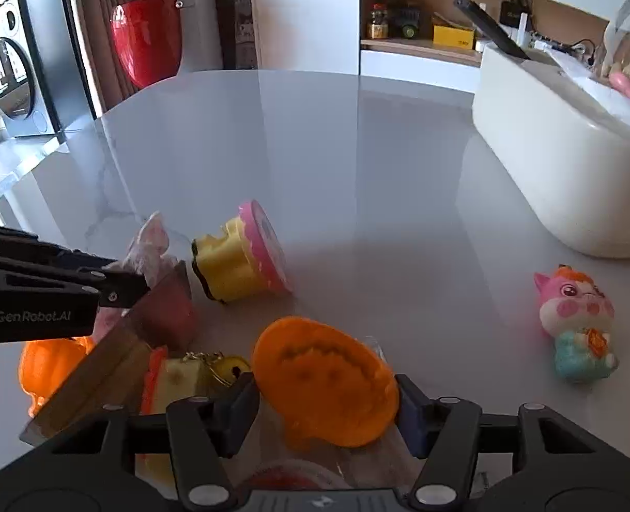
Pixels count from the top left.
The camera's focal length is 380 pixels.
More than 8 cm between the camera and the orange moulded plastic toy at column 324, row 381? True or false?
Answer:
True
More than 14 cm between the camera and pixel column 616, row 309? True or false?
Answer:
True
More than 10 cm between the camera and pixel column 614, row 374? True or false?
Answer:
True
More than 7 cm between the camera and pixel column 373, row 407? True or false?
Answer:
True
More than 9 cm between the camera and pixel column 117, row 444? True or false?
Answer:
False
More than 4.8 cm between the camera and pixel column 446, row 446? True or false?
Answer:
True
